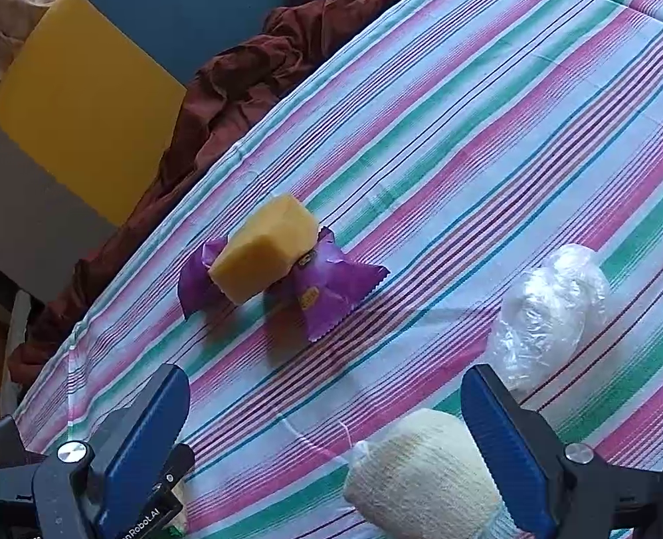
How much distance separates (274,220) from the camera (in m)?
0.235

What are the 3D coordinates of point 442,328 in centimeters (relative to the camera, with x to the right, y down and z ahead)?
(5.7, 3.1, 20.4)

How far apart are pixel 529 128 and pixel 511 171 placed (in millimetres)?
34

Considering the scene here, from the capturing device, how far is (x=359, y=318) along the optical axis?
237 millimetres

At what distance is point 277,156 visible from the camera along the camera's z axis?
0.362 metres

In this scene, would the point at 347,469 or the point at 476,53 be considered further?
the point at 476,53

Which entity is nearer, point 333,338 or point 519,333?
point 519,333

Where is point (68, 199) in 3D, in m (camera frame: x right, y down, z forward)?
(-0.655, -0.170, 0.855)

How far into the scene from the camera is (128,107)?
2.571ft

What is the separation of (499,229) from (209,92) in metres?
0.479

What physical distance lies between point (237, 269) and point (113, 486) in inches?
7.40

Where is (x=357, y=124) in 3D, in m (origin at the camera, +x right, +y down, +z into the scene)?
(0.021, -0.117, 0.317)

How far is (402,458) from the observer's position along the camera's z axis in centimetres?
14.2

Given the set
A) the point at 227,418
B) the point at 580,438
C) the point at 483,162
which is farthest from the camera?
the point at 227,418

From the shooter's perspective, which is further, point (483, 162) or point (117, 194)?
point (117, 194)

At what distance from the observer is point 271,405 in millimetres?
245

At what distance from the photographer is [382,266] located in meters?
0.226

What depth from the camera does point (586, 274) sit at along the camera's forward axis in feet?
0.470

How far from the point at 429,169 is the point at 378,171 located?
0.040 m

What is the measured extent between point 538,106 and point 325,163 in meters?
0.169

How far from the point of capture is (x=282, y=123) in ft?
1.255

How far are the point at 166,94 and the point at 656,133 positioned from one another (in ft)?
2.928

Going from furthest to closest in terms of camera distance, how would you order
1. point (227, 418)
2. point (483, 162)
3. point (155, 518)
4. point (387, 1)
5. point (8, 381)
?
point (8, 381)
point (387, 1)
point (227, 418)
point (483, 162)
point (155, 518)
